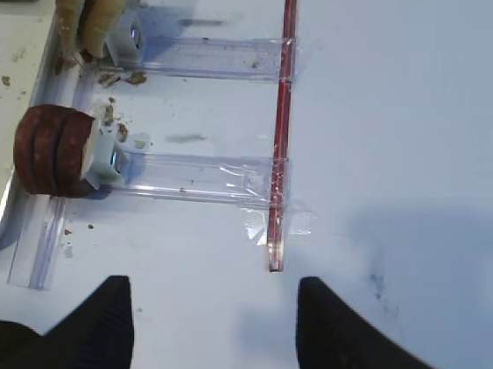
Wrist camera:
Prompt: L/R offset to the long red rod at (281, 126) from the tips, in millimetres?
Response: right: 54

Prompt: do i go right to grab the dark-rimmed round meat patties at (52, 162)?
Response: No

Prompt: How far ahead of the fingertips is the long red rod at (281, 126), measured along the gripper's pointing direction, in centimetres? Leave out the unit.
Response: 22.9

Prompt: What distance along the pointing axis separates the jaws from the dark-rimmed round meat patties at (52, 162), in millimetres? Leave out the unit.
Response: 161

